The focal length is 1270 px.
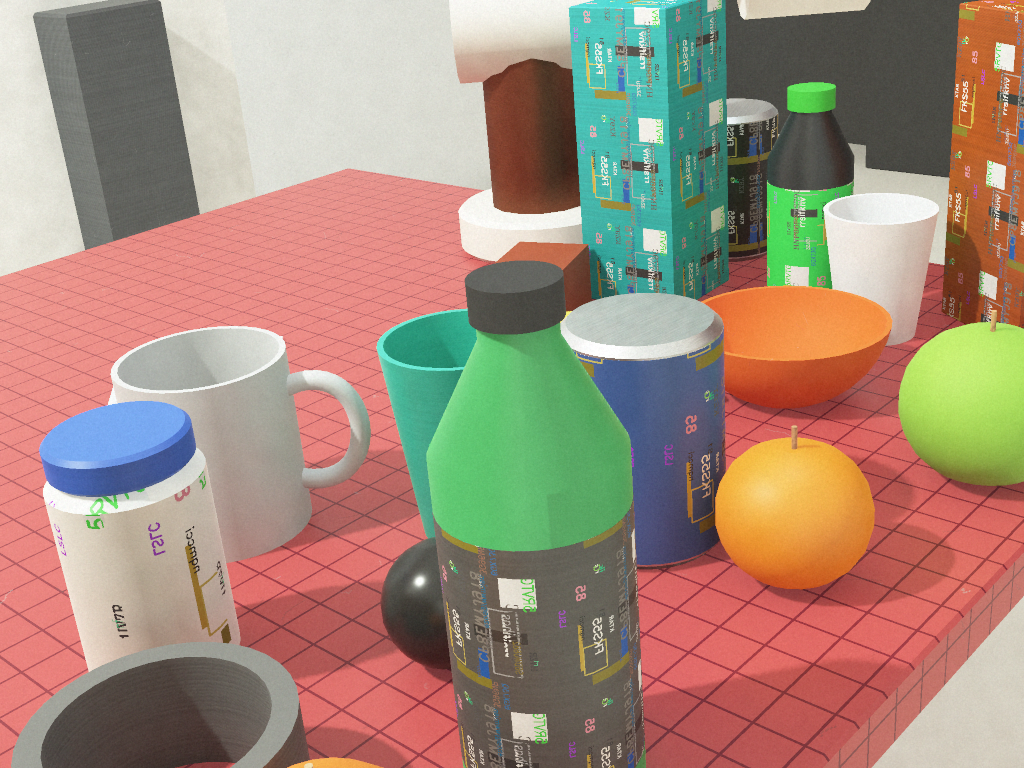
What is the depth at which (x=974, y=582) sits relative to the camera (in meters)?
0.549

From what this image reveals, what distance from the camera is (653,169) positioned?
0.839 metres

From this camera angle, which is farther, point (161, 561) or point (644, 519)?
point (644, 519)

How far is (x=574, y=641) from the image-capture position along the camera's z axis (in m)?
0.400

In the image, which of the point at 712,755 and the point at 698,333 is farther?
the point at 698,333

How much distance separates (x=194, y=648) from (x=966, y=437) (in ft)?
1.171

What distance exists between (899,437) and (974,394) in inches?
3.82

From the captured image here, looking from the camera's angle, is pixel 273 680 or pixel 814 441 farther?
pixel 814 441

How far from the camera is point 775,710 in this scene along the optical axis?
1.582ft

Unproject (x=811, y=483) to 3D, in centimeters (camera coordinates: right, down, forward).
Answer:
(12.4, 4.1, 52.5)

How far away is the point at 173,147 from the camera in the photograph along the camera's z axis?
1.743 metres

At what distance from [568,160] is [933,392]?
457 millimetres

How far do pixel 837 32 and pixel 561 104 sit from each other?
312.1 cm

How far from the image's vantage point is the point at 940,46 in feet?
11.051

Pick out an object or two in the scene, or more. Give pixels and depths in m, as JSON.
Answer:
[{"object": "box", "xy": [652, 144], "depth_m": 0.833}, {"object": "bottle", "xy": [536, 540], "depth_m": 0.383}]

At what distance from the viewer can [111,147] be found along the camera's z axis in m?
1.674

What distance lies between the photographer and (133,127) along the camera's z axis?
1.692 m

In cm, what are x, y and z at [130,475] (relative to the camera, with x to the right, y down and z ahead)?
(-14.3, 3.4, 47.6)
